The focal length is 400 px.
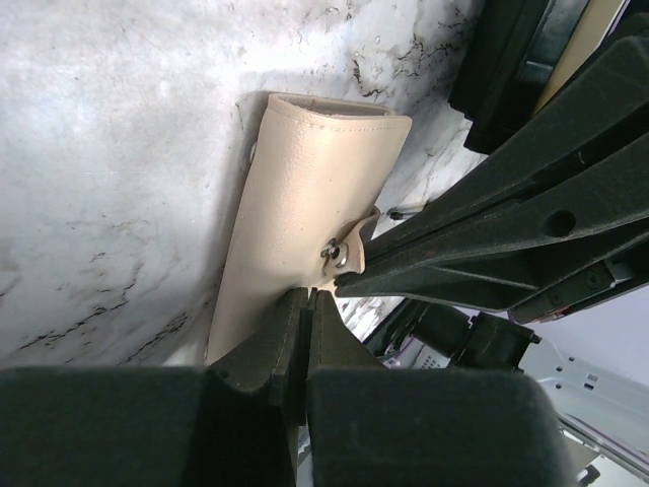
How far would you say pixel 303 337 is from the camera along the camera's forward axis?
0.105m

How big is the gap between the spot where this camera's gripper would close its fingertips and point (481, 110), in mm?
120

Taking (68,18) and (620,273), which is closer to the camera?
(68,18)

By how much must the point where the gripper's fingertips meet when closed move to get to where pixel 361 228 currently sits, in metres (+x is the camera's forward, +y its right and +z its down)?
(0.001, 0.019, -0.026)

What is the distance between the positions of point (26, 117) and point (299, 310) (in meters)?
0.079

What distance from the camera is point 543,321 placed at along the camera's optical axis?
0.172 meters

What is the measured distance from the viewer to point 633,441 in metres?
0.367

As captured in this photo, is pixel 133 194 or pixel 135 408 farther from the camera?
pixel 133 194

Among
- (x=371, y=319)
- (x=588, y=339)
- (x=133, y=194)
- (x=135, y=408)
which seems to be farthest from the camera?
(x=588, y=339)

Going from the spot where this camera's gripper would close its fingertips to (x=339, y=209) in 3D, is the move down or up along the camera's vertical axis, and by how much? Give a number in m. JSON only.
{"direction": "up", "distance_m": 0.032}

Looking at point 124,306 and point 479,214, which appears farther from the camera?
point 479,214

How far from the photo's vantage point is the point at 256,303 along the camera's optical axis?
12.9 cm

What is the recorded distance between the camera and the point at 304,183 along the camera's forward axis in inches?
4.22

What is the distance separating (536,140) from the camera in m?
0.129

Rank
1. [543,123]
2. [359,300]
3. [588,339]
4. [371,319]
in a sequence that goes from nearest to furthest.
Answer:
[543,123]
[359,300]
[371,319]
[588,339]

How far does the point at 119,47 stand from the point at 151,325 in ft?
0.238

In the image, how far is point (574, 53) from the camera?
169 mm

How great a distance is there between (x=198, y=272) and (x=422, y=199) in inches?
7.88

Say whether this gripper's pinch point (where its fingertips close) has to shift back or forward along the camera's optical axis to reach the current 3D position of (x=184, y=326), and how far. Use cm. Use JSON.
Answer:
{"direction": "back", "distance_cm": 2.5}

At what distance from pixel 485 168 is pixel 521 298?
0.063 meters

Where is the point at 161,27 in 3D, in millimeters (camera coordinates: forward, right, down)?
(71, -30, -40)

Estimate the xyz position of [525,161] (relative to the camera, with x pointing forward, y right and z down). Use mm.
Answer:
(130, 65, -29)

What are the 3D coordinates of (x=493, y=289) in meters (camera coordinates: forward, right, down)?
(0.175, 0.073, 0.018)

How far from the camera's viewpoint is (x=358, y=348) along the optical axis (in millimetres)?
89

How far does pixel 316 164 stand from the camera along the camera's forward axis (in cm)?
10.5

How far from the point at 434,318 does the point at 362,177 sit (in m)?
0.408

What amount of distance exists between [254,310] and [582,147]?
115 millimetres
